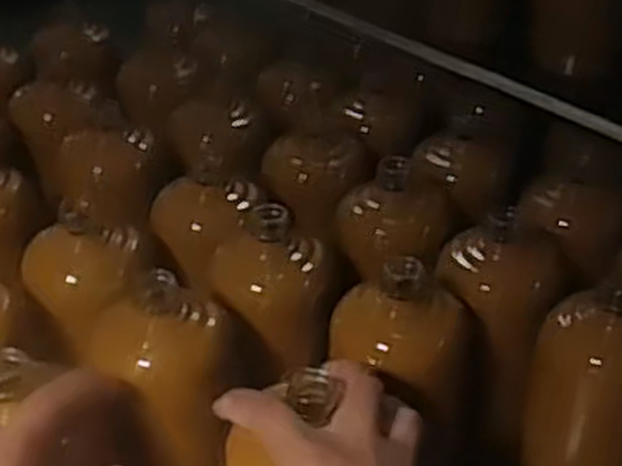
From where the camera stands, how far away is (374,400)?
1.518 ft

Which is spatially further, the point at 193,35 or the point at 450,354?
the point at 193,35

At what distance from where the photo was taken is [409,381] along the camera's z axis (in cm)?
54.6

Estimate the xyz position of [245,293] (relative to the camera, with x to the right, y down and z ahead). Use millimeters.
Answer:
(-41, 38, 604)

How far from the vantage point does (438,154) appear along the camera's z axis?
0.736m

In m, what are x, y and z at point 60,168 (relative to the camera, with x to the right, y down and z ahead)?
(-0.193, -0.049, 0.761)

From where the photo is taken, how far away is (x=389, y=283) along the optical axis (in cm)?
54.3

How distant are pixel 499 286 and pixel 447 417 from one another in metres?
0.093

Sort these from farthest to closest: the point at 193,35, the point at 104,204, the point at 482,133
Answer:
the point at 193,35 → the point at 482,133 → the point at 104,204

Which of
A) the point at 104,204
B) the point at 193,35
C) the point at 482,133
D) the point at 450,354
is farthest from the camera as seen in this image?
the point at 193,35

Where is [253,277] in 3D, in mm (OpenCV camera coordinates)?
(-36, 29, 607)

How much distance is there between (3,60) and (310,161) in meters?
0.343

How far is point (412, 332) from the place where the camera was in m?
0.545

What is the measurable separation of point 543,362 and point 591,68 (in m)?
0.316

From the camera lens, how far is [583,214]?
0.666m

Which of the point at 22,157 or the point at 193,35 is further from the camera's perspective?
the point at 193,35

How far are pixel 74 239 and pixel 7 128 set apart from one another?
24.1 centimetres

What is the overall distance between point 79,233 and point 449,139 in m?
0.293

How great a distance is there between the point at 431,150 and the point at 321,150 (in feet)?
0.282

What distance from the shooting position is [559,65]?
808 mm

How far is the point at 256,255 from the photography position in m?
0.613

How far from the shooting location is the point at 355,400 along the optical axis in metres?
0.454
